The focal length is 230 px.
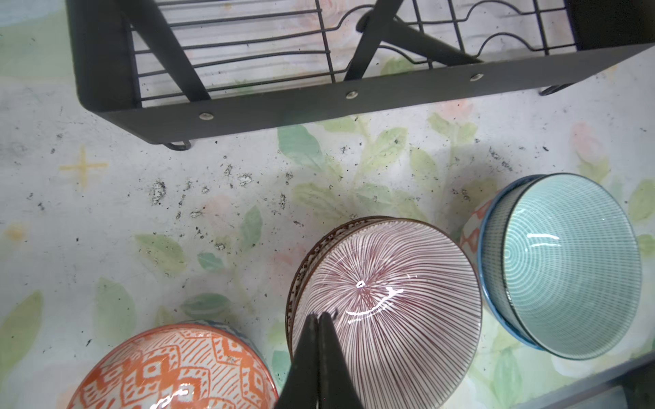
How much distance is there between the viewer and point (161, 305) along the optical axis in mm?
183

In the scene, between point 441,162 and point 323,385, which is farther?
point 441,162

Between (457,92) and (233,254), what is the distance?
0.22m

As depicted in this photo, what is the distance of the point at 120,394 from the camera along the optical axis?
14.8 centimetres

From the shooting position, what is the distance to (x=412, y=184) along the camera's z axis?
218 mm

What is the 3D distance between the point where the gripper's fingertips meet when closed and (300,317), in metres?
0.04

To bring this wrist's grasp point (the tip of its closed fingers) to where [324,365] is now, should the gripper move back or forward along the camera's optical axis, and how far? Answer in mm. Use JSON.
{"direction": "back", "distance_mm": 27}

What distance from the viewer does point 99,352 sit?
175mm

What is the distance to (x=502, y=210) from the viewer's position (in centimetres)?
15.5

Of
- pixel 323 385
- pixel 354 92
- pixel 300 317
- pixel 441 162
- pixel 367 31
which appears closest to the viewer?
pixel 323 385

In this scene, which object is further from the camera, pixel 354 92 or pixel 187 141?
pixel 187 141

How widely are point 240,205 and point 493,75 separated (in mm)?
219

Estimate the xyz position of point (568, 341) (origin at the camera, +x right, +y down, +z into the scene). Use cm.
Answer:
(17.1, 9.2, 15.8)

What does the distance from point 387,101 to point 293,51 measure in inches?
4.00

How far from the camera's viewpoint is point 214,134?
0.17 m

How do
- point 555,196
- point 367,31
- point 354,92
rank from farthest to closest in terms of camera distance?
point 555,196
point 354,92
point 367,31

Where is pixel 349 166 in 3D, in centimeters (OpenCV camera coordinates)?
(2.7, -2.7, 21.2)

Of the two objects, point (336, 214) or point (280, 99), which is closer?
point (280, 99)

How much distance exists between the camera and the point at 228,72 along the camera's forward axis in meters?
0.20

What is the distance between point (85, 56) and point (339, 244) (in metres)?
0.17

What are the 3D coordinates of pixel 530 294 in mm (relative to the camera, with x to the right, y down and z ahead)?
(175, 75, 190)

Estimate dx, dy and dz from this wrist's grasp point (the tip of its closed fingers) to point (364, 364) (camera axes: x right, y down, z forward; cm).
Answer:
(3.1, 5.4, 6.0)

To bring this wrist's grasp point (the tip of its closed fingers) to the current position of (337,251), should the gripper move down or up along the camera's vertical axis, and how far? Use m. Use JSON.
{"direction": "up", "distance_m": 0.019}

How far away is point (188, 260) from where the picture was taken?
18.8 centimetres

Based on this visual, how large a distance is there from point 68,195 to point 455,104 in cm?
35.0

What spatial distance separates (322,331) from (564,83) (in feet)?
1.01

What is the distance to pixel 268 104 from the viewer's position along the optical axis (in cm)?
14.7
